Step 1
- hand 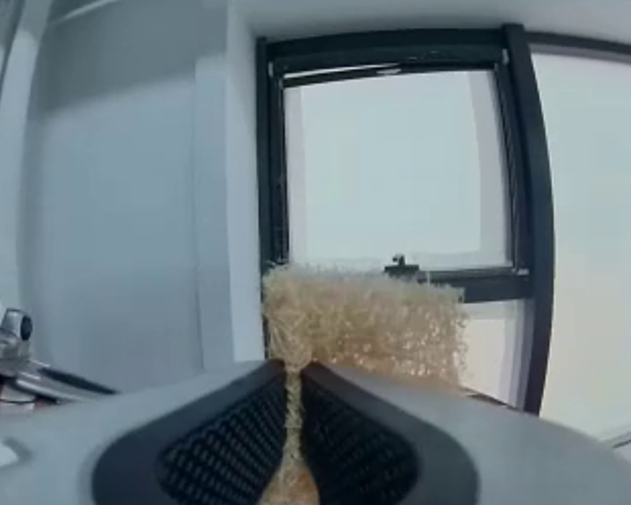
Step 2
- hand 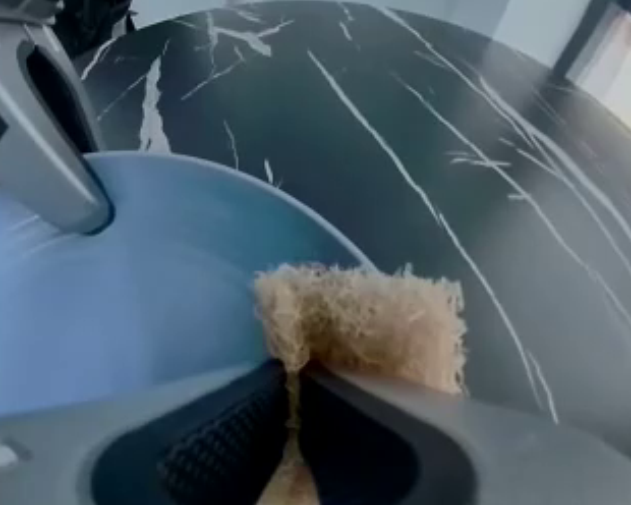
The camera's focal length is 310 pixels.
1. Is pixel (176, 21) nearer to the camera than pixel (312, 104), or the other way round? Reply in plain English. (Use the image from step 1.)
Pixel (176, 21) is the nearer one.
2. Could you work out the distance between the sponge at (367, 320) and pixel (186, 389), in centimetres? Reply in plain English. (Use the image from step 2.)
Straight line: 6.5 centimeters.
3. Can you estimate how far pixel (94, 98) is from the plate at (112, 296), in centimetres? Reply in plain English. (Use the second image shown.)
I'd say 17.3 centimeters.
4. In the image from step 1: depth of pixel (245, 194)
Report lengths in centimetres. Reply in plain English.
Maybe 84.7 centimeters.
